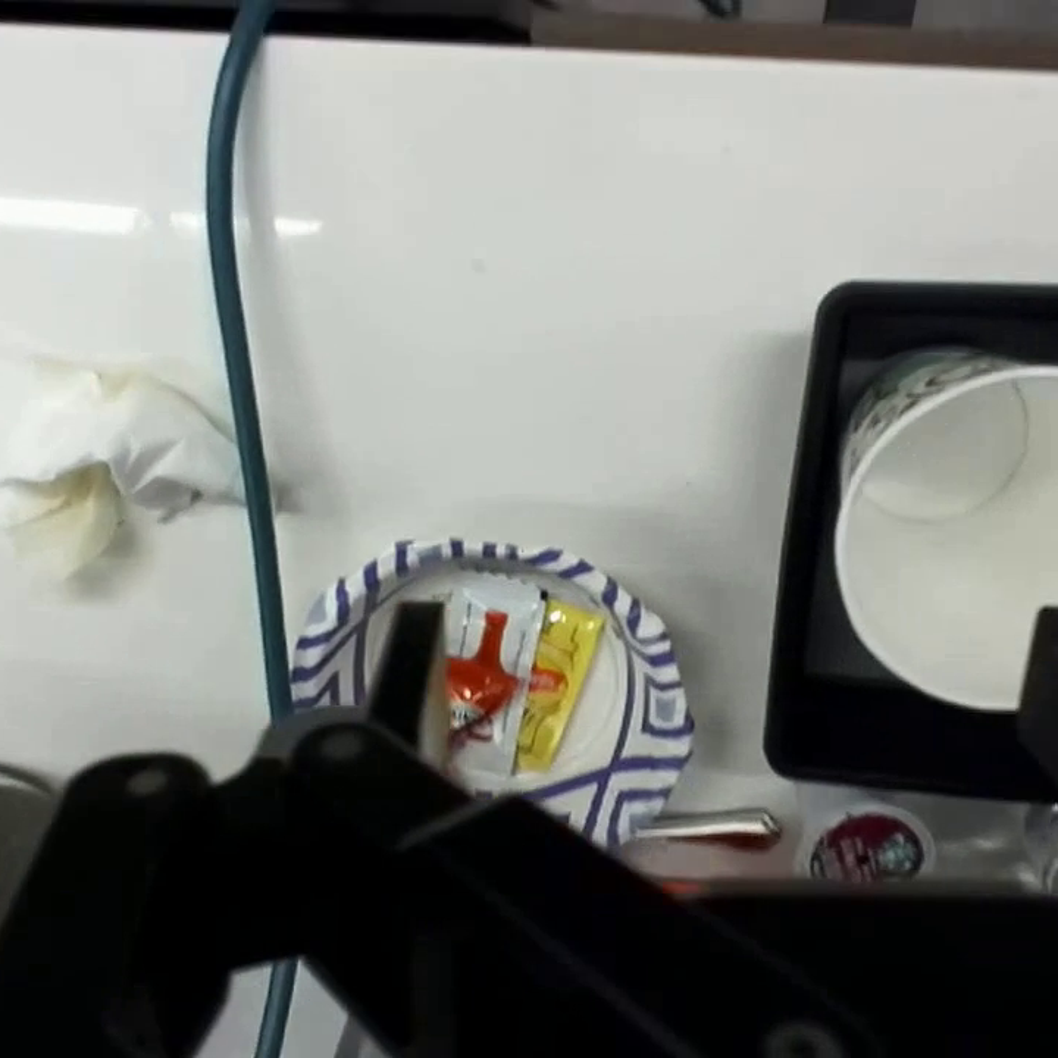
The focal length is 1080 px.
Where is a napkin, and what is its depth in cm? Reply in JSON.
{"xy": [87, 435], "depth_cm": 37.0}
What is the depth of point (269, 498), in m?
0.379
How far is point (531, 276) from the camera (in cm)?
37.2
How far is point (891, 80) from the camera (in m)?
0.336
